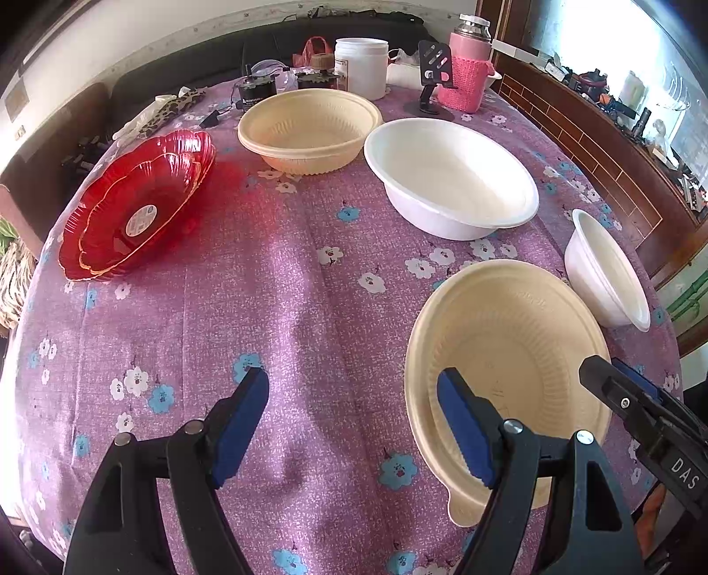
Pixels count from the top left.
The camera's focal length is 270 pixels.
Would you say the surface at (x=226, y=97) is behind the surface at (x=394, y=312), depth-wise, from the camera's view? yes
Would you say the surface at (x=479, y=331) is behind the surface at (x=448, y=496), depth-wise, from the camera's view? yes
Would you say the surface at (x=366, y=84) is behind the surface at (x=567, y=228), depth-wise, from the camera's view? yes
Is it more than 7 inches from the camera to the surface at (x=419, y=438)? no
